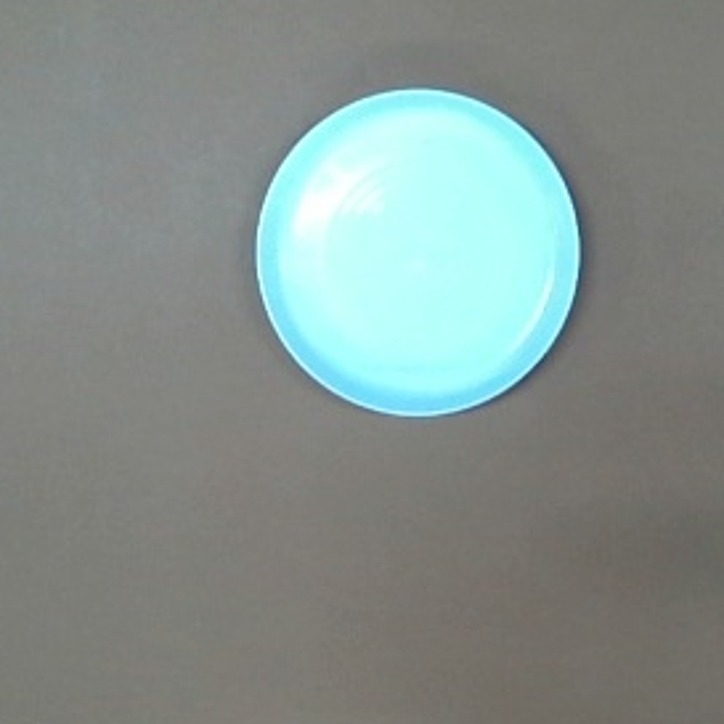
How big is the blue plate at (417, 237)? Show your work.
True size: about 18.5 cm
Opposite edges: (419, 91), (419, 415)
Size in pixels = 415 - 91 = 324 px
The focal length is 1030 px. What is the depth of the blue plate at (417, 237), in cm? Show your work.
Depth = focal length * true size / size in pixels = 1030 * 18.5 / 324 = 58.8 cm
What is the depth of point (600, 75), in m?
0.587
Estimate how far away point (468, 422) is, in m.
0.619
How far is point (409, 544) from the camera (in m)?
0.632
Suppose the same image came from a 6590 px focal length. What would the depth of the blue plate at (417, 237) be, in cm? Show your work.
Depth = focal length * true size / size in pixels = 6590 * 18.5 / 324 = 376.3 cm
